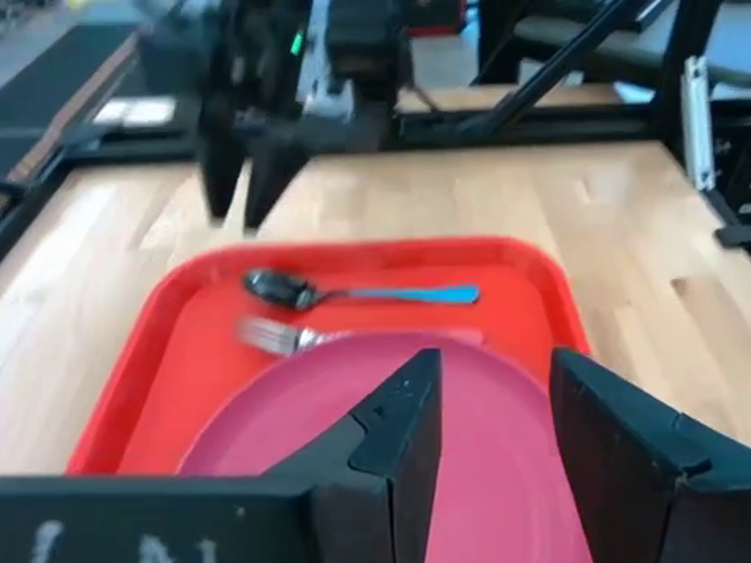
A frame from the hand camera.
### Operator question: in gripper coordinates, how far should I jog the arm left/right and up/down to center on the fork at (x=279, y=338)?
Left by 14.5 cm, down by 11.6 cm

